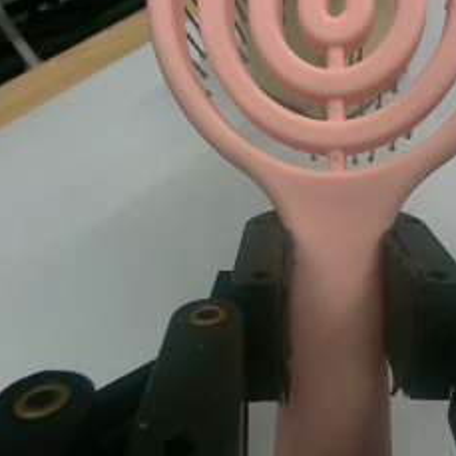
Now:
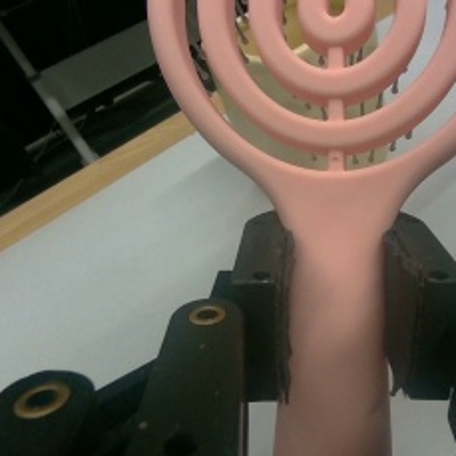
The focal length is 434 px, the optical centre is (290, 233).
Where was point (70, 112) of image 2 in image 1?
[8, 9]
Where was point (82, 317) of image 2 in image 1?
[57, 235]
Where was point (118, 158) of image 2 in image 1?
[82, 54]
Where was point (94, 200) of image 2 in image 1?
[58, 100]
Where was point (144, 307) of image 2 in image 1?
[132, 224]
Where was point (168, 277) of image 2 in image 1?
[158, 191]
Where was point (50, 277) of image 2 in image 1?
[13, 189]
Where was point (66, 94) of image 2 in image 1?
out of view
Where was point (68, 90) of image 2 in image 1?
out of view
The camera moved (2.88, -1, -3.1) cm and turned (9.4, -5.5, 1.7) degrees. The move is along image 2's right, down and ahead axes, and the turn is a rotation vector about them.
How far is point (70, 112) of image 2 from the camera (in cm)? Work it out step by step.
Same point in image 1: (8, 9)
Lens distortion: small
With the camera's turn undone = (8, 9) rotated by (-9.4, 5.5, -1.7) degrees = (74, 109)
Parallax in x = 74 - 70 = 4 px, too small to triangulate
Estimated depth ≈ 158.4 cm
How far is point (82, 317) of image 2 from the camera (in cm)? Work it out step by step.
Same point in image 1: (57, 235)
Lens distortion: small
With the camera's turn undone = (57, 235) rotated by (-9.4, 5.5, -1.7) degrees = (106, 311)
Parallax in x = 106 - 82 = 24 px
Pixels from centre = 106 - 290 = -184 px
Depth = (focal length · move right - pixels from centre · move ahead) / parallax = (434 · 2.88 - (-184) · (-3.1)) / 24 = (1249.92 - 570.4) / 24 = 679.52 / 24 = 28.3 cm
